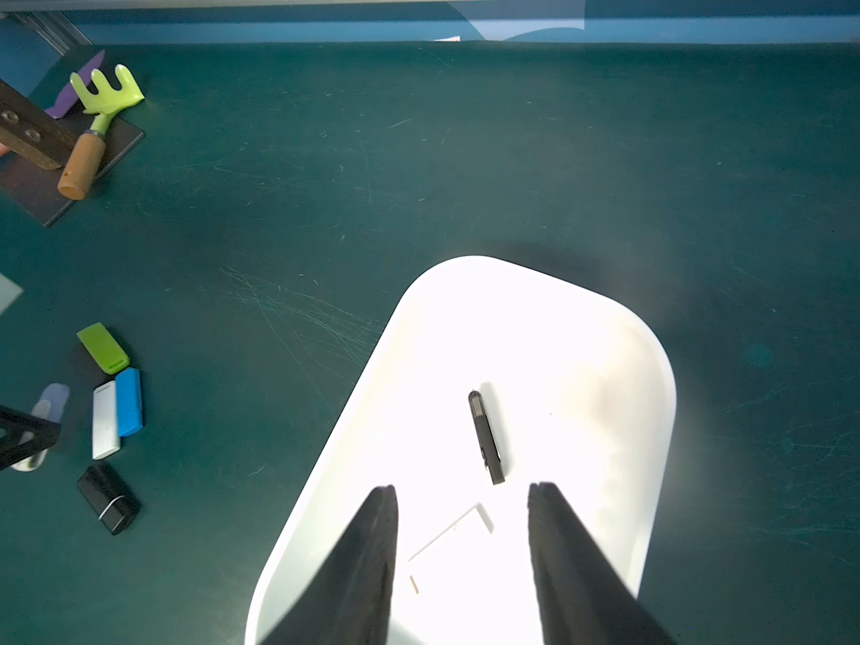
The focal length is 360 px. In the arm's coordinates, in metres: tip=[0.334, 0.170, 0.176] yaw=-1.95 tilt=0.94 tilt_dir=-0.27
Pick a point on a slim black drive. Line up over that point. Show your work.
Slim black drive: at (485, 436)
Going straight down, the gripper lands at: (487, 509)
Offset right in the picture ≈ 0.000 m
Offset up in the picture ≈ 0.042 m
Picture right, in the arm's axes = (cos(yaw), sin(yaw)) = (cos(-1.95), sin(-1.95)) = (-0.370, -0.929)
Picture up, in the arm's axes = (-sin(yaw), cos(yaw)) = (0.929, -0.370)
Move = offset right × picture right + offset up × picture up = 0.000 × (-0.370, -0.929) + 0.042 × (0.929, -0.370) = (0.039, -0.016) m
Goal = tip + move = (0.334, 0.170) + (0.039, -0.016) = (0.373, 0.154) m
Distance to move = √(0.039² + (-0.016)²) = 0.042 m
Already lined up (within 0.02 m)? 0.042 ≥ 0.02, so no
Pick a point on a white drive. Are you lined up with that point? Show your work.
White drive: at (452, 536)
Going straight down, the gripper lands at: (487, 509)
Offset right in the picture ≈ -0.023 m
Offset up in the picture ≈ -0.015 m
Picture right, in the arm's axes = (cos(yaw), sin(yaw)) = (cos(-1.95), sin(-1.95)) = (-0.370, -0.929)
Picture up, in the arm's axes = (-sin(yaw), cos(yaw)) = (0.929, -0.370)
Move = offset right × picture right + offset up × picture up = -0.023 × (-0.370, -0.929) + (-0.015) × (0.929, -0.370) = (-0.005, 0.027) m
Goal = tip + move = (0.334, 0.170) + (-0.005, 0.027) = (0.329, 0.197) m
Distance to move = √((-0.005)² + 0.027²) = 0.027 m
Lined up (within 0.02 m)? 0.027 ≥ 0.02, so no
